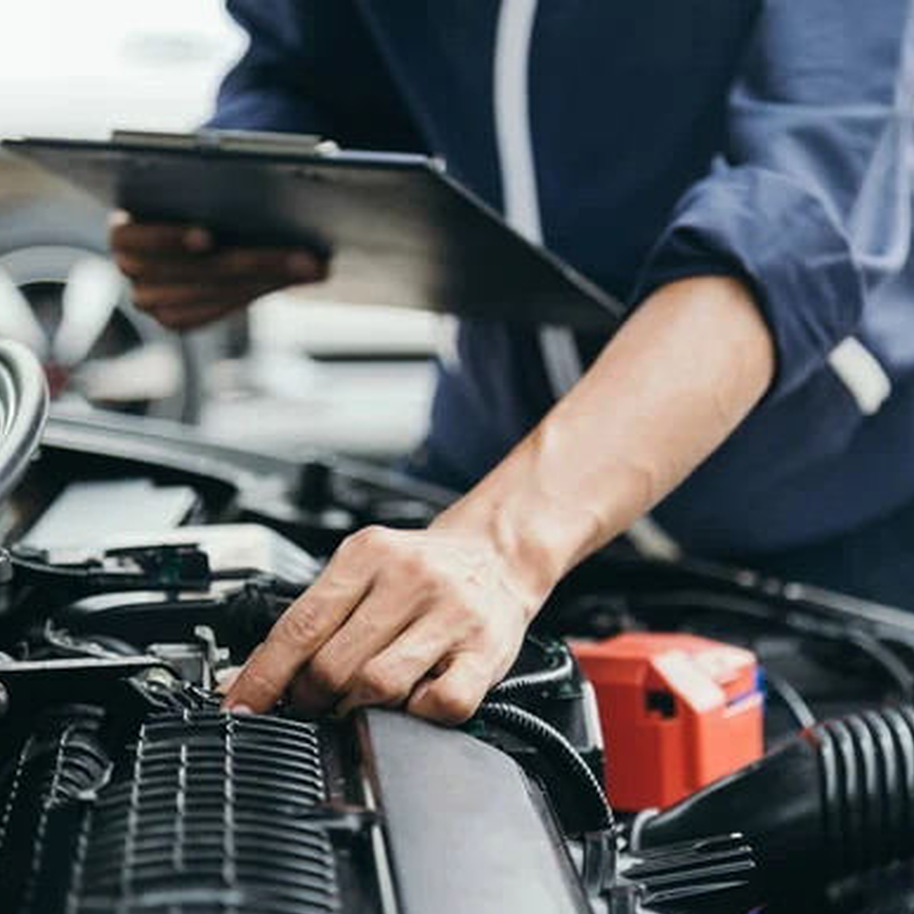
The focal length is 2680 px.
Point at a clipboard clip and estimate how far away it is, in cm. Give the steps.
Position in the image: (227, 142)
Opposite edges: (112, 135), (338, 147)
Apparent size = √((338 - 112)² + (147 - 135)²) = 226 px
Physical size ≈ 10.6 cm
Depth = focal length · physical size / apparent size = 2680 · 10.6 / 226 = 125.7 cm
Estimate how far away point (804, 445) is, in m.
1.482
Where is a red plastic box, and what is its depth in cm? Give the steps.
Position in the image: (671, 714)
Opposite edges: (572, 641), (738, 768)
Apparent size = √((738 - 572)² + (768 - 641)²) = 209 px
Physical size ≈ 9.8 cm
Depth = focal length · physical size / apparent size = 2680 · 9.8 / 209 = 125.7 cm
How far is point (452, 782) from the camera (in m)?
1.055
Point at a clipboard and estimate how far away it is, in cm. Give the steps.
Position in the image: (336, 220)
Opposite edges: (1, 145), (619, 305)
Apparent size = √((619 - 1)² + (305 - 145)²) = 638 px
Physical size ≈ 31.9 cm
Depth = focal length · physical size / apparent size = 2680 · 31.9 / 638 = 134.0 cm
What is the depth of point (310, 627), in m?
1.095
